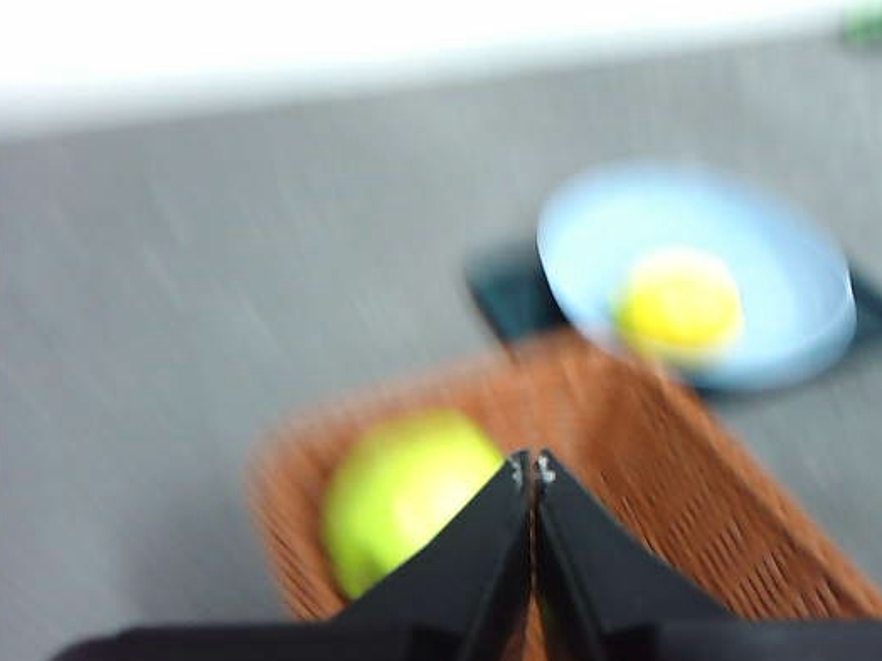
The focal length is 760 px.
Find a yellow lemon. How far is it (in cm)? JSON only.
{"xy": [680, 301], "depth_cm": 43.6}
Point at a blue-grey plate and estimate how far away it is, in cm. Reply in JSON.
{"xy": [790, 278], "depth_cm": 53.8}
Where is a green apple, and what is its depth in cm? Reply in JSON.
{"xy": [404, 491], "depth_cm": 27.7}
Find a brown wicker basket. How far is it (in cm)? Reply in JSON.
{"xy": [655, 456], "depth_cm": 36.2}
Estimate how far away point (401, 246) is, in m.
0.536
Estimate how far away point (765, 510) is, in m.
0.314
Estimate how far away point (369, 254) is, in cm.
52.5
